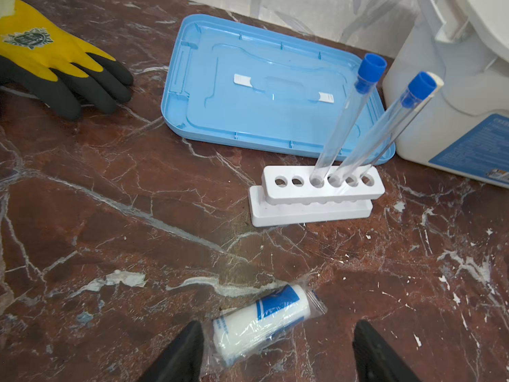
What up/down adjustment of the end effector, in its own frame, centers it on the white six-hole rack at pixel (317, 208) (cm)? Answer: 3.4 cm down
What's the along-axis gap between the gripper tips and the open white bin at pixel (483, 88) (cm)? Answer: 21.3 cm
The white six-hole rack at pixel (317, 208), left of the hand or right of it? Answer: right
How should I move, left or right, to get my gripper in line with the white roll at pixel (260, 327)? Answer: left
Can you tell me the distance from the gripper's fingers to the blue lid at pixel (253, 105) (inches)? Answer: 12.0 in
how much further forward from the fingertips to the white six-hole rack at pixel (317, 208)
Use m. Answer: 0.167 m
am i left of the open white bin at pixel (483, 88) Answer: yes
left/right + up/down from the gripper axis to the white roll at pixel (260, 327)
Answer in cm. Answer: 1.3 cm left and 8.0 cm down
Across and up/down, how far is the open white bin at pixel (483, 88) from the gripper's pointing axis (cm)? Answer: 22.8 cm right and 8.0 cm up
